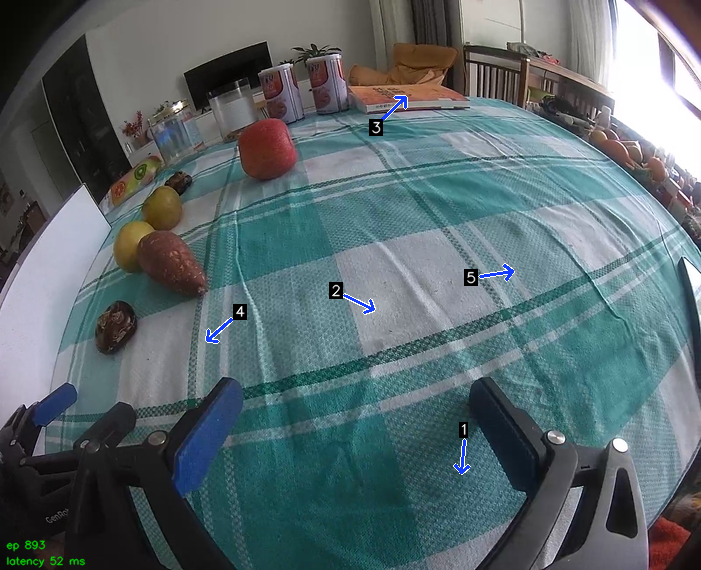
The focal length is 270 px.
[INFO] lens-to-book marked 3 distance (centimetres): 37.3
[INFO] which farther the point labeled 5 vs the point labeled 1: point labeled 5
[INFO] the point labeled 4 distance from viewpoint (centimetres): 14.4
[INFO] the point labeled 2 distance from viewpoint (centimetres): 14.5
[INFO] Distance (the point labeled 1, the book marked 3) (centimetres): 52.1
